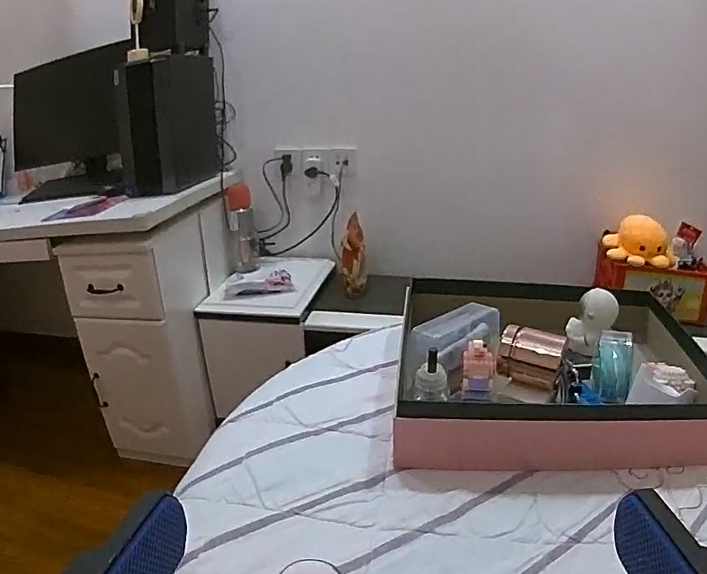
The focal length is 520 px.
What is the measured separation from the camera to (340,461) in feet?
1.217

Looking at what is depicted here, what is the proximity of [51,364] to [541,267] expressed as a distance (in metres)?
1.944

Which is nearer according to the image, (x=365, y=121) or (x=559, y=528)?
(x=559, y=528)

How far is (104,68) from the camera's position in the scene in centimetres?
135.1

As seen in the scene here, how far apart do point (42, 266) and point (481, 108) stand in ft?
5.833

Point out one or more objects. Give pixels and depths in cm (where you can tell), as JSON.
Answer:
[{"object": "red box", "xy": [661, 287]}, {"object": "white desk", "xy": [72, 224], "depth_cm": 113.0}, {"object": "dark monitor", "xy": [67, 123], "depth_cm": 143.2}, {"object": "orange plush octopus", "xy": [640, 236], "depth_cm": 121.8}, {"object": "black computer tower", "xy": [168, 127], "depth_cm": 124.5}]

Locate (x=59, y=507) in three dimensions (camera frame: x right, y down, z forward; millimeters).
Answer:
(-846, 590, 1199)

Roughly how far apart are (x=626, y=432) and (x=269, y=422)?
0.284 meters

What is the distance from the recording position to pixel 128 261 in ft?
3.729

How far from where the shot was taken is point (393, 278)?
1573mm

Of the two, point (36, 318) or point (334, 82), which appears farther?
point (36, 318)

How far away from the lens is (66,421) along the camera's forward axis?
5.171ft

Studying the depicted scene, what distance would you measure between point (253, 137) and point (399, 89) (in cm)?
46.4

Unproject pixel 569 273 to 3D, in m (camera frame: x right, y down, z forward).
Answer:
(0.655, -0.053, 1.494)

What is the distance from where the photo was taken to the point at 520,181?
1.433 metres

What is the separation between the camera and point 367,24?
1.356m

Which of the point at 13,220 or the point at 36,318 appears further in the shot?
the point at 36,318

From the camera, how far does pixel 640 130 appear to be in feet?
4.274
